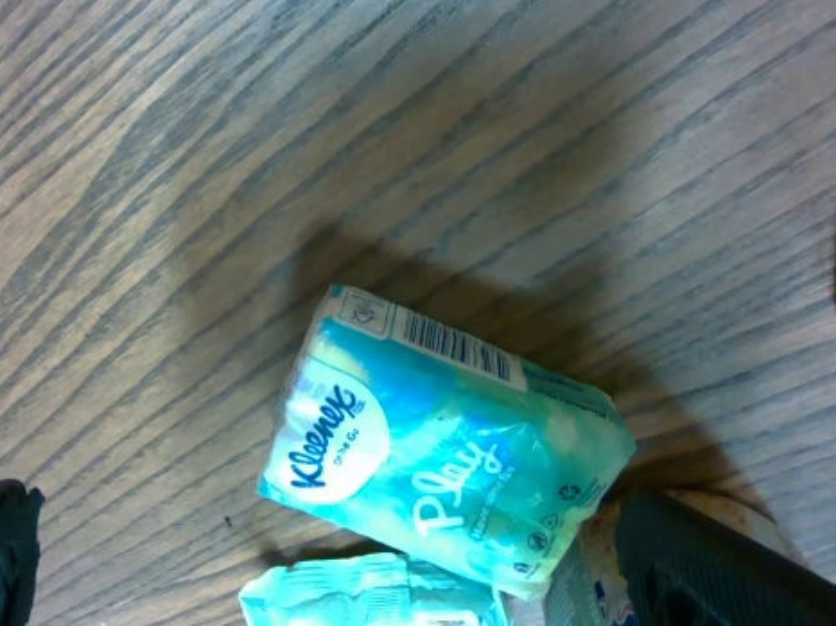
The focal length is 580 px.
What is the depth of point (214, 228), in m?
0.146
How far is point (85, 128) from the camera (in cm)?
14.1
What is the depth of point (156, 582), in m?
0.200
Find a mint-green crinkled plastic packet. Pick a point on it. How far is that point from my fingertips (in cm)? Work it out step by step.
Where the fingertips would meet: pixel (339, 514), depth ≈ 9.5 cm
Mint-green crinkled plastic packet: pixel (447, 449), depth ≈ 12.7 cm
Forward = object depth − fingertip depth = 12.7 − 9.5 = 3.2 cm
Right of the fingertips ≈ 2.4 cm
Down from the fingertips ≈ -0.2 cm
Total distance = √(forward² + right² + down²) = √(3.2² + 2.4² + (-0.2)²) = 4.0 cm
